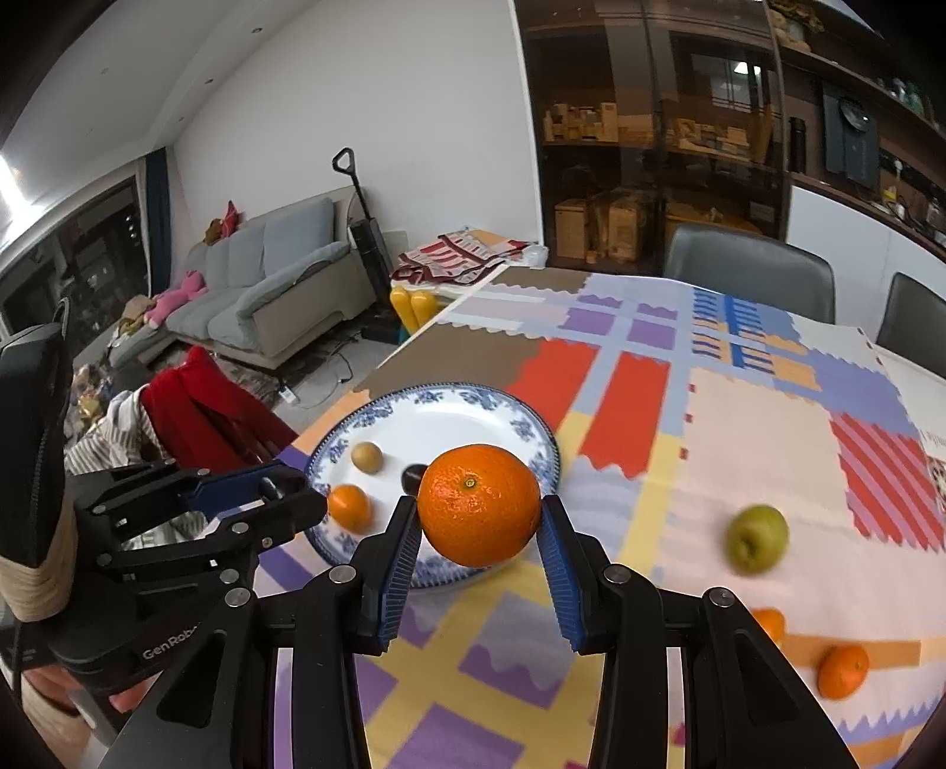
Which direction should the green apple be pushed, toward the camera or away from the camera, so it ends up the same distance from the lens as the orange @ [478, 497]?
toward the camera
If a tool sweeps the orange @ [478, 497] leftward in the camera image, does the orange @ [478, 497] get closer to the green apple?
no
If this scene were split into depth-ordered layers for compositing, would the layer for the green apple sit above the layer for the orange @ [478, 497]?
no
Rotate the picture 270 degrees clockwise. Does the orange @ [478, 497] end up above or below the green apple?
below
